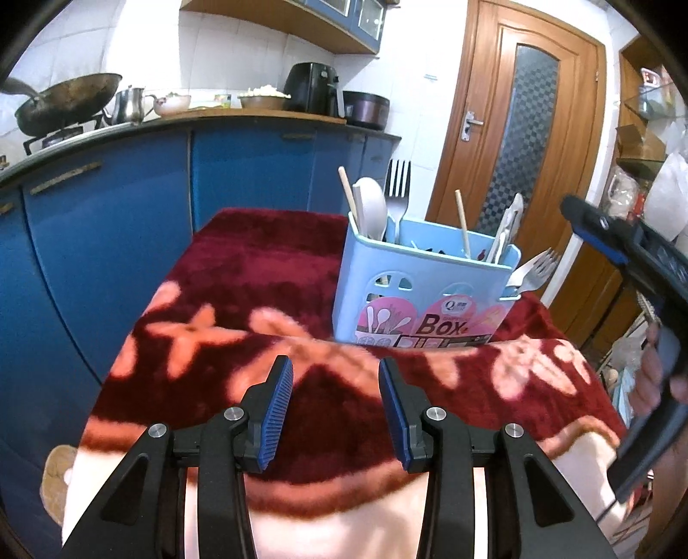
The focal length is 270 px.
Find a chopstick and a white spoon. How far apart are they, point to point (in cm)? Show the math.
Chopstick: at (462, 224), depth ≈ 23.7 cm
White spoon: at (369, 206), depth ≈ 21.8 cm
Offset in the image plane ≈ 9.7 cm
Depth offset = 23.7 - 21.8 = 1.9 cm
Distance = sqrt(offset in the image plane^2 + depth offset^2) = sqrt(9.7^2 + 1.9^2) = 9.9 cm
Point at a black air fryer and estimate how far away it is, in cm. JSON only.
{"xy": [311, 87], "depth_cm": 86.4}
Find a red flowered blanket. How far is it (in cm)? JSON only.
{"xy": [241, 275], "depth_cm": 30.1}
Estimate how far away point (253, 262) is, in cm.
32.7
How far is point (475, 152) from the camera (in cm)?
113.8
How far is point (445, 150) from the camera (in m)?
1.216
